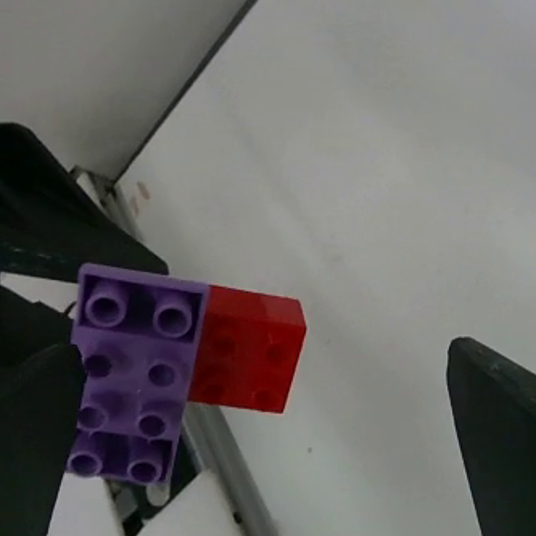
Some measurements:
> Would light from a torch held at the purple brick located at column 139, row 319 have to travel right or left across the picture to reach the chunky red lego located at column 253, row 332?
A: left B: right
B
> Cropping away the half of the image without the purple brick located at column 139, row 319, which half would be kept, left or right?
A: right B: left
B
